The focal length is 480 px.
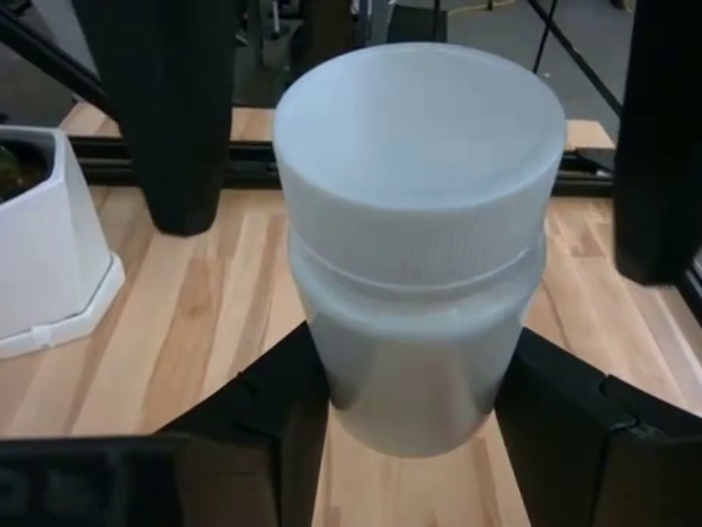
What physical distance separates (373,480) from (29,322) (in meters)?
0.292

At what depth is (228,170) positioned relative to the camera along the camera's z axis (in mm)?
557

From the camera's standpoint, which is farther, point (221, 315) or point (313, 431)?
point (221, 315)

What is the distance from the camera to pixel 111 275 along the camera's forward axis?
43.8 centimetres

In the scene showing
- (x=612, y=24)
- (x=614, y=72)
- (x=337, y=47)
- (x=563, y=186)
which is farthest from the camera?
(x=612, y=24)

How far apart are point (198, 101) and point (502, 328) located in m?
0.050

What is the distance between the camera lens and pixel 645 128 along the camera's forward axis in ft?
0.198

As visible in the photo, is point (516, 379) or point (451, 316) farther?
point (516, 379)

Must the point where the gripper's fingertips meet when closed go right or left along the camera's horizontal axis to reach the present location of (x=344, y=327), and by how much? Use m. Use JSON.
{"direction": "left", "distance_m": 0.017}

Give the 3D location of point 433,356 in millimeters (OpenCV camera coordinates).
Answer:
(11, 13, 65)

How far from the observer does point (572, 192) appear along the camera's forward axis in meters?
0.566

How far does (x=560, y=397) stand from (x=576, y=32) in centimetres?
388.4

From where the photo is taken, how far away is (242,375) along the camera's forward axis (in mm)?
77

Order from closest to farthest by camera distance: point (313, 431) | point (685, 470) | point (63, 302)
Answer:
point (685, 470), point (313, 431), point (63, 302)

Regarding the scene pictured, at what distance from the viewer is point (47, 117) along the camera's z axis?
224.3cm

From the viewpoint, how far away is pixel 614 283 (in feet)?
1.536

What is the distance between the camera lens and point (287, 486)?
0.071m

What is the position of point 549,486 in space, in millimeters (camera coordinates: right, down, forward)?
(32, 36, 76)

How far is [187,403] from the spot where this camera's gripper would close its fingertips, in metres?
0.315

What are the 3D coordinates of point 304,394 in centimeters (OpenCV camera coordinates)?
(-0.7, 2.1, 7.8)

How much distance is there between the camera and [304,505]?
83 mm

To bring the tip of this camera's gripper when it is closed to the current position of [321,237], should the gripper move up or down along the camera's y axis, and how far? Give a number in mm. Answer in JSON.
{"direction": "up", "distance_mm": 21}

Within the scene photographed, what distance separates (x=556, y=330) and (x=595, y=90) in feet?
9.047

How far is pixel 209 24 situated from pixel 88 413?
0.384 metres

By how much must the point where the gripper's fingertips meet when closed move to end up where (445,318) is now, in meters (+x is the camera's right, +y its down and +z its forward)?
(-0.004, -0.011, -0.048)

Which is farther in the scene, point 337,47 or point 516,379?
point 337,47
